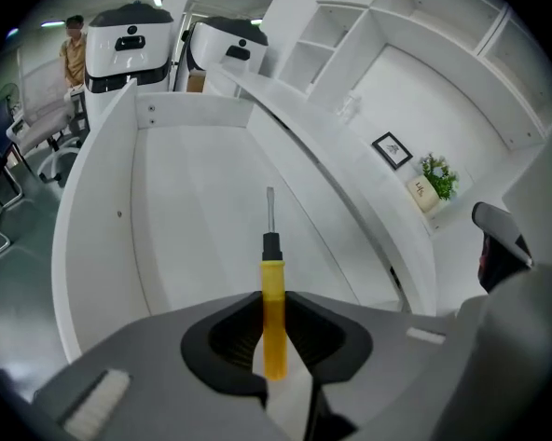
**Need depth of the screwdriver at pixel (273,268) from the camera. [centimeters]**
10.7

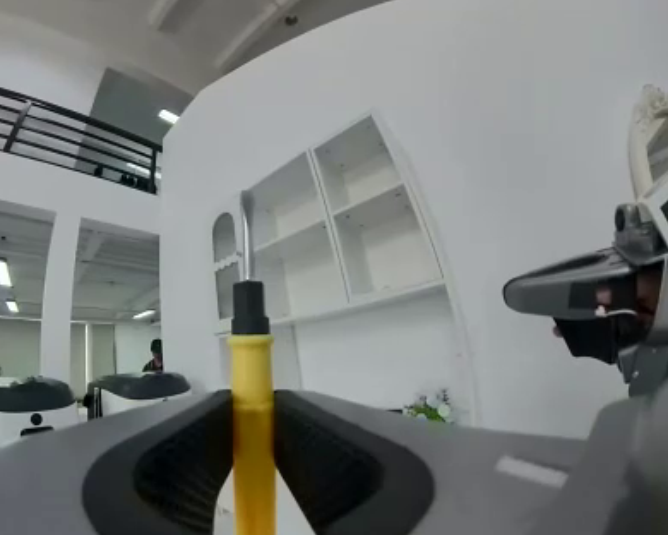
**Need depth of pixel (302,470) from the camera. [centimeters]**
8.6

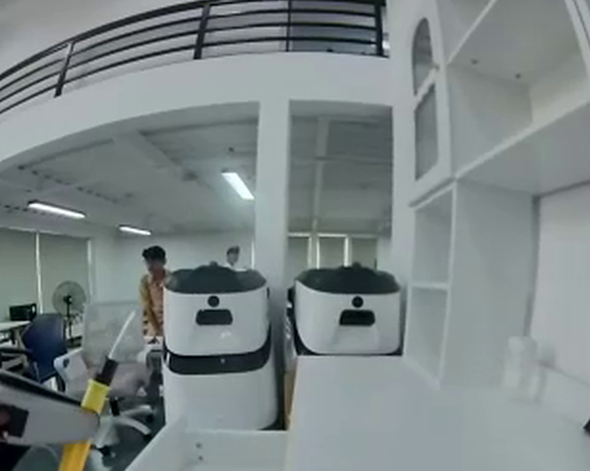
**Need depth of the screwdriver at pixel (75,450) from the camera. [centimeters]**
15.0

